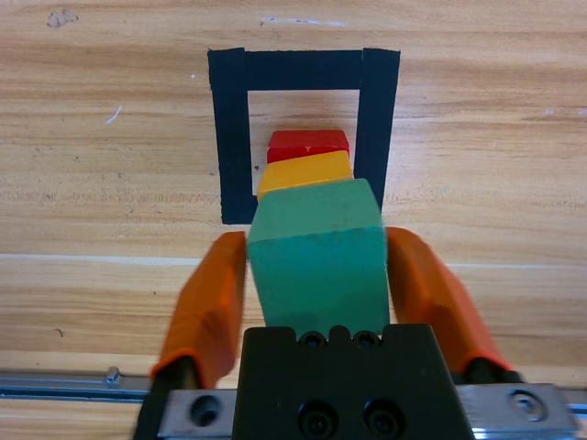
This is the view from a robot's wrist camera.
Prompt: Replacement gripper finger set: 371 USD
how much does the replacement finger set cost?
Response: The replacement gripper finger set costs 371 USD.

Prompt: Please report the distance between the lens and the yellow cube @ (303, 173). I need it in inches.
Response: 6.0

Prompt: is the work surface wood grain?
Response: Yes, it is.

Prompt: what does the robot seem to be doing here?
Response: Stacking coloured blocks

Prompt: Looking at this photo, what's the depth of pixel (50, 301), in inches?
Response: 10.6

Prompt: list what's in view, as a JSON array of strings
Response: ["green block", "yellow block", "red block", "black tape square", "orange gripper fingers", "black gripper mount", "metal rail", "wooden surface"]

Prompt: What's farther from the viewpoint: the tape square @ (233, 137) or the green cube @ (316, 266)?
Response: tape square

